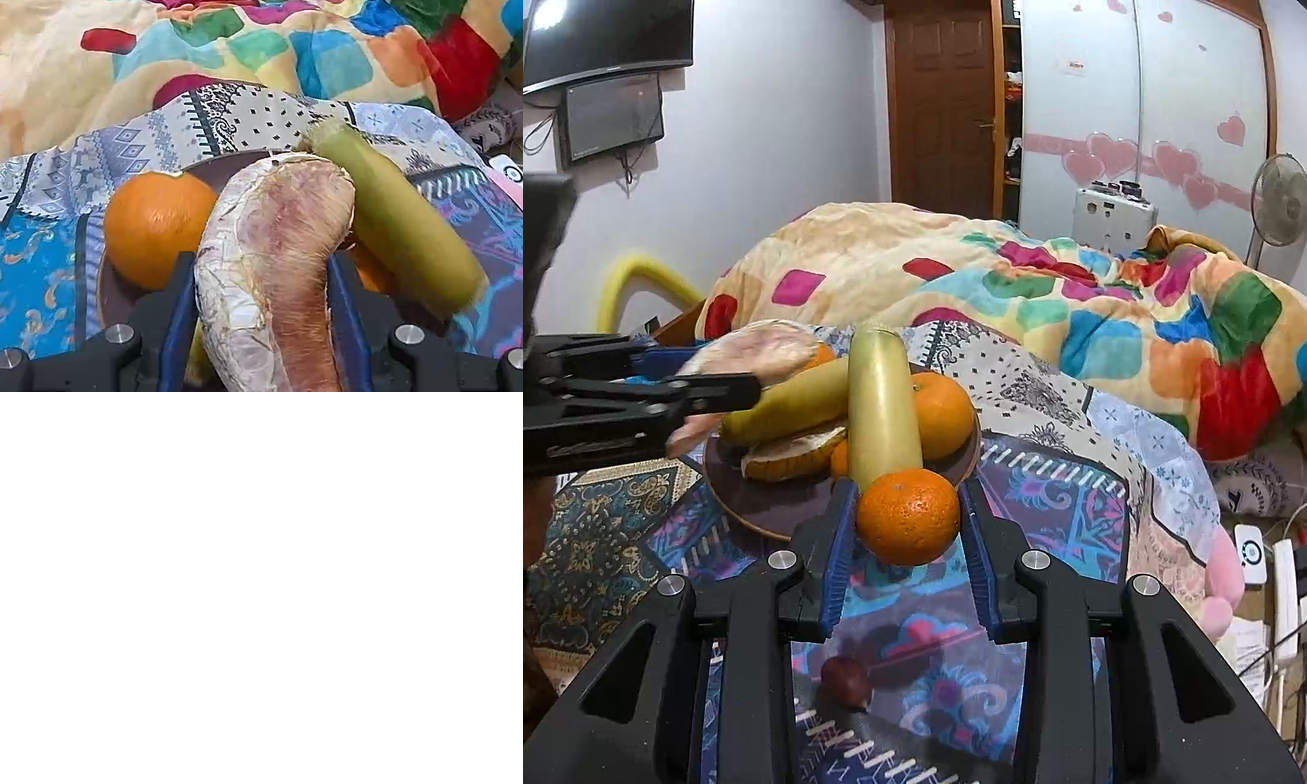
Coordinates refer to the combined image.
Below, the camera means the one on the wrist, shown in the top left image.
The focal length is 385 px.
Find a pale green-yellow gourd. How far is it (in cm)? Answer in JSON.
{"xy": [396, 220], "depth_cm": 16.0}
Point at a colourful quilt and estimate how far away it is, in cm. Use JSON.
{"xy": [202, 36], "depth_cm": 56.4}
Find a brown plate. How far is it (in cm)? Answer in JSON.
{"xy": [106, 292], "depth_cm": 18.4}
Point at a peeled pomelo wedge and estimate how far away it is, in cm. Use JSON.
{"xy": [278, 298], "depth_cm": 10.6}
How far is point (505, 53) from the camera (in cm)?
49.9
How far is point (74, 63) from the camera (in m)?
0.446
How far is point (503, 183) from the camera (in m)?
0.515
